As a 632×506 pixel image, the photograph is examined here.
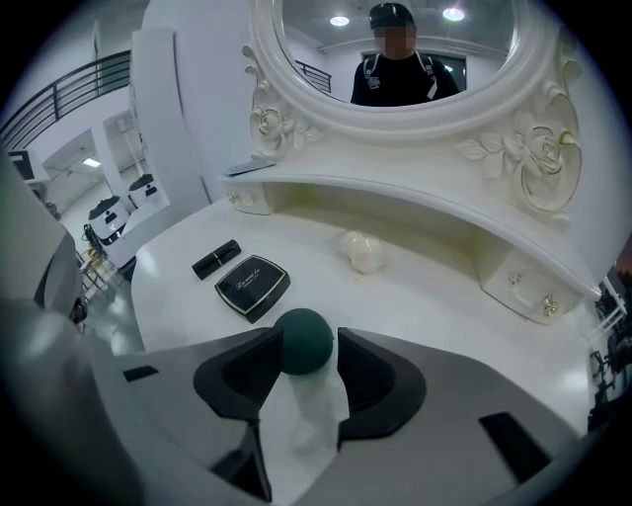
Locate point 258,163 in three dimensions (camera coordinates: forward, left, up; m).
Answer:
(0.326, 0.141, 0.224)

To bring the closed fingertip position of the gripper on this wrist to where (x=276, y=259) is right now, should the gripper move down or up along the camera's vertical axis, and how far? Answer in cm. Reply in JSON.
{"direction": "up", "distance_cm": 4.5}

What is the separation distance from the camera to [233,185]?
29.3cm

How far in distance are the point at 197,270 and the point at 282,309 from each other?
0.453 feet

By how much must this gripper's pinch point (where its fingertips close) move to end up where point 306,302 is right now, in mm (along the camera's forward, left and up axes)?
(44, 1, 2)

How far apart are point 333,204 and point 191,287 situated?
0.302 metres

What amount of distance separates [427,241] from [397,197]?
120mm

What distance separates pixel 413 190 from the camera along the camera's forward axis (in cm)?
13.1

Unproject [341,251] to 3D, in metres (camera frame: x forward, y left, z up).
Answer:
(0.206, -0.037, 0.003)

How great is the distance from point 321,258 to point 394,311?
0.110 meters

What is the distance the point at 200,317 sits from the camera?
13.8 cm

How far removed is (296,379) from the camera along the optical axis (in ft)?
0.308

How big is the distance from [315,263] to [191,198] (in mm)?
1017

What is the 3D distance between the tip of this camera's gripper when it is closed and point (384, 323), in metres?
0.076

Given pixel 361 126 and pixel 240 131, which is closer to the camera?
pixel 361 126

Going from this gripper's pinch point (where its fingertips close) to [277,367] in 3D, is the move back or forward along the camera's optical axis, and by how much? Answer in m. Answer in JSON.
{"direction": "back", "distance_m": 0.018}

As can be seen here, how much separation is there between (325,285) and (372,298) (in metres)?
0.054

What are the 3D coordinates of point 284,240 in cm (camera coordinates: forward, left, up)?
(23.7, 4.8, 2.1)

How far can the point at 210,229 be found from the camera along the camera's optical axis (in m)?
0.294

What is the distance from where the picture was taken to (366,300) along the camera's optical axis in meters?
0.146

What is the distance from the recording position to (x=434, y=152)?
0.160 m

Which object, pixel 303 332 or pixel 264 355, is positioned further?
pixel 303 332

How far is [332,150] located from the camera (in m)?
0.253

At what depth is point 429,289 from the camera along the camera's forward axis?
0.478 feet

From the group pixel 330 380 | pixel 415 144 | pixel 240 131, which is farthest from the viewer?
pixel 240 131

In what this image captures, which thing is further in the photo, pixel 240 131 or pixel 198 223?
pixel 240 131

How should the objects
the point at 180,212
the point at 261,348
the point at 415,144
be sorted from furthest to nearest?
the point at 180,212
the point at 415,144
the point at 261,348
